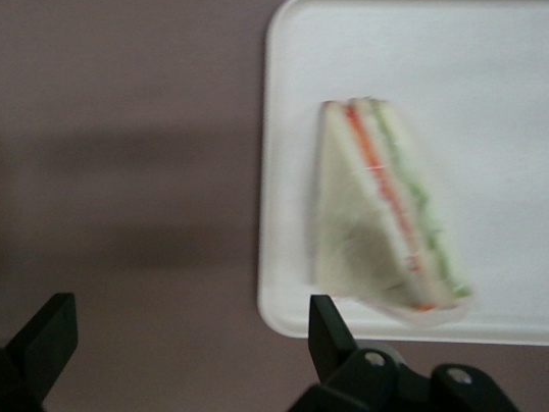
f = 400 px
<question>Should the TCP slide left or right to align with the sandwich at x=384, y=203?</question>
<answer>Right.</answer>
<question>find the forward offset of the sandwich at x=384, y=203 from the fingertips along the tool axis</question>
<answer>It's 13.7 centimeters.</answer>
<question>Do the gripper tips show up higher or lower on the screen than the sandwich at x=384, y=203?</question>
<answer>The gripper tips are lower in the shot.</answer>
